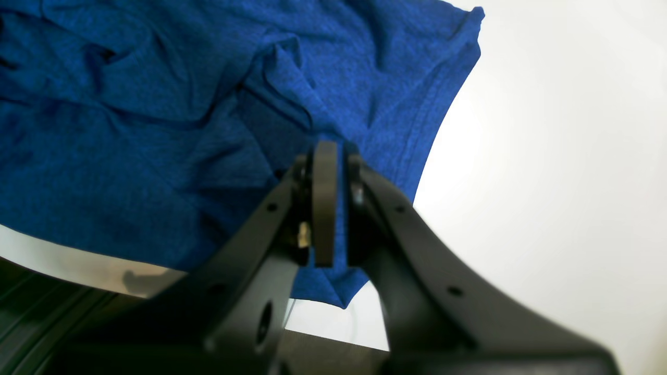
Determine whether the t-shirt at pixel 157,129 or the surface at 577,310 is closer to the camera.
the t-shirt at pixel 157,129

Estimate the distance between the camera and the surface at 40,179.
6.6 inches

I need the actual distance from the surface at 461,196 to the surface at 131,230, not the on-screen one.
9.4 inches

